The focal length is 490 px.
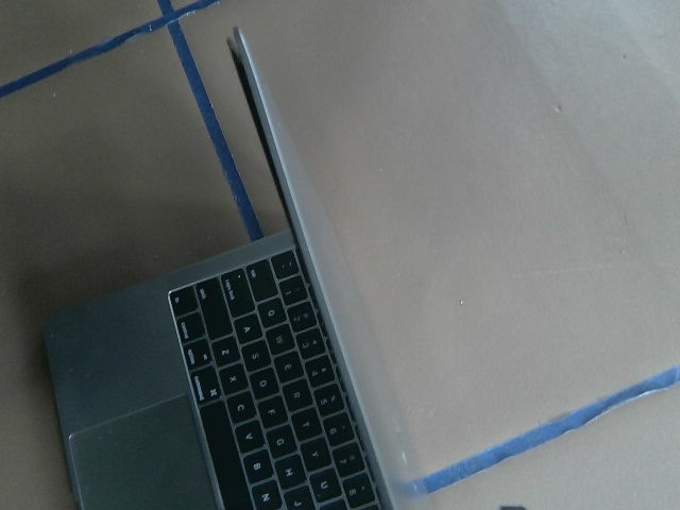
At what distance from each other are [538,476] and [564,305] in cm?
11.0

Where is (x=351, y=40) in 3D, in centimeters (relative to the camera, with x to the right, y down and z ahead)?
(0.8, -17.1, 38.8)

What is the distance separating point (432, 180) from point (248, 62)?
23.1cm

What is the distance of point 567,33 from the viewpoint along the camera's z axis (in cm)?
37.3

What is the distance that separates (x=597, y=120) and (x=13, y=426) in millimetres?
468

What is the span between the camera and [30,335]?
1.175 ft

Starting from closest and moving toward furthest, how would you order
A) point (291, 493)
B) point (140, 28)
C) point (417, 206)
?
point (291, 493)
point (417, 206)
point (140, 28)

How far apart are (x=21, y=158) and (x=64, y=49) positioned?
0.10 meters

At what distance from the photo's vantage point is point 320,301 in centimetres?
12.5

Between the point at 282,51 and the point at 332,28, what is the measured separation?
4.4 centimetres

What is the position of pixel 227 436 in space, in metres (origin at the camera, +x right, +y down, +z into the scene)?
(-0.073, 0.116, 0.321)

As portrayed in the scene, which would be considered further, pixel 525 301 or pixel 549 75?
pixel 549 75

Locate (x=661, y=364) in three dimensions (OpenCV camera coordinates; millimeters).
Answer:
(206, 69, 315)

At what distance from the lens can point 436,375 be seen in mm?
326

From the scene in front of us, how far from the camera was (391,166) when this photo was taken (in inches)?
14.25

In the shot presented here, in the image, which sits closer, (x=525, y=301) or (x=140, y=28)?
(x=525, y=301)

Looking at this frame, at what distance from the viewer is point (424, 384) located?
326 mm

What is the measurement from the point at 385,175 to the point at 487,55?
123 millimetres

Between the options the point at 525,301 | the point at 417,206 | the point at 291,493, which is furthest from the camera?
the point at 417,206

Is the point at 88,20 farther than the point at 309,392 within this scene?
Yes

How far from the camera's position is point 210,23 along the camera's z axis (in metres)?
0.40

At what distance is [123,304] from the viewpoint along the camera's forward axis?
35.1cm

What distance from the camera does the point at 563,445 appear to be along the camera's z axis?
31.0 centimetres
